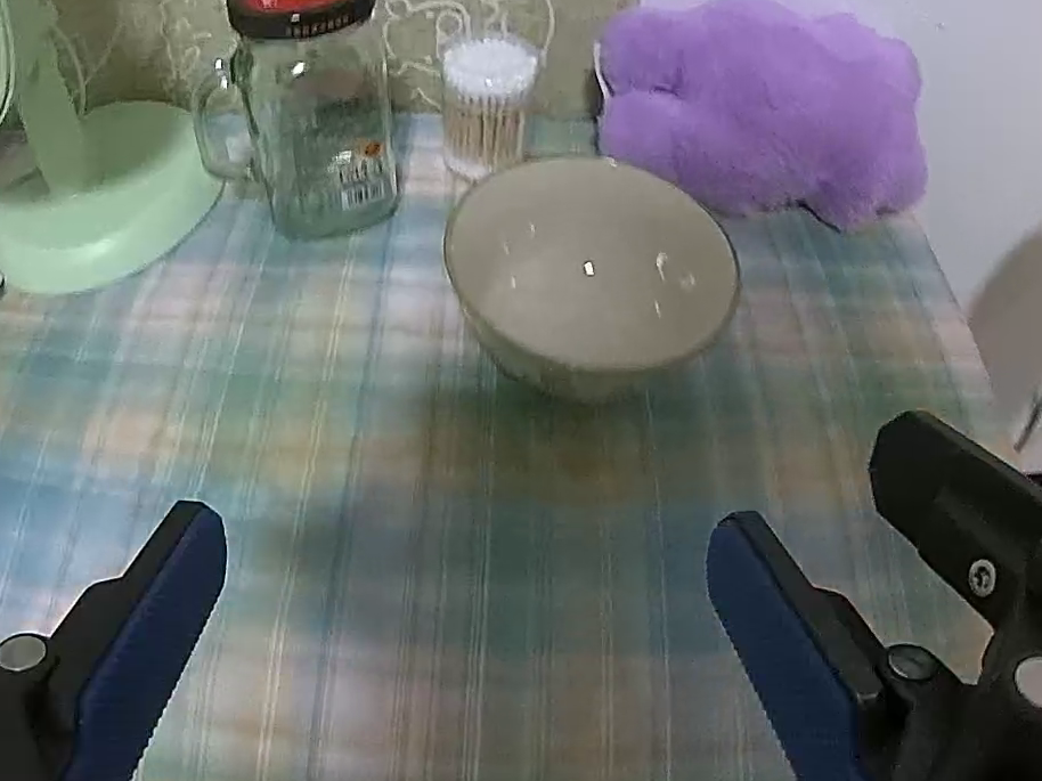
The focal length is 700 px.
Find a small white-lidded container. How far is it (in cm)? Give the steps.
Position in the image: (490, 72)
Opposite edges: (442, 107), (530, 106)
Size in pixels = sqrt((530 - 442)^2 + (107 - 106)^2) = 88 px
True size: about 5.0 cm
Distance = focal length * true size / size in pixels = 700 * 5.0 / 88 = 39.8 cm
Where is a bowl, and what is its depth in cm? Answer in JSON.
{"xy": [592, 278], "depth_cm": 33.8}
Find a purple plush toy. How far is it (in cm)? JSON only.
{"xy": [750, 103], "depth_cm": 36.4}
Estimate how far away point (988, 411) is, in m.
0.317
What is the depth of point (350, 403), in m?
0.322
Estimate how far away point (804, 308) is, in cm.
36.1
